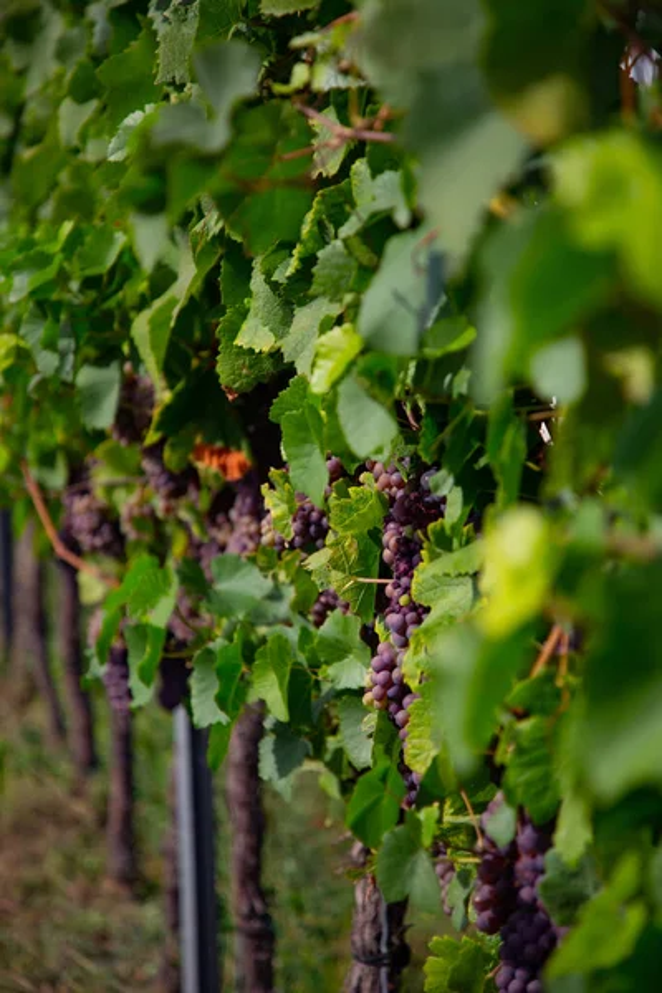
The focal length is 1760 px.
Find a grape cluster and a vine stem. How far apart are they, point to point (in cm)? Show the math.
Grape cluster: pixel (401, 594), depth ≈ 135.8 cm
Vine stem: pixel (55, 535), depth ≈ 212.5 cm
Offset across the image ≈ 38.8 cm
Depth offset = 212.5 - 135.8 = 76.7 cm
Distance = √(offset across the image² + depth offset²) = √(38.8² + 76.7²) = 86.0 cm
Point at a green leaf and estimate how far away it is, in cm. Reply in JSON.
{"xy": [472, 687], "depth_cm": 92.9}
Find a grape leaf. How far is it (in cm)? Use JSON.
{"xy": [307, 452], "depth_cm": 135.5}
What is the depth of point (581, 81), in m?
0.977
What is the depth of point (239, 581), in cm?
159.1
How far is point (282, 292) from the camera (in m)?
1.400
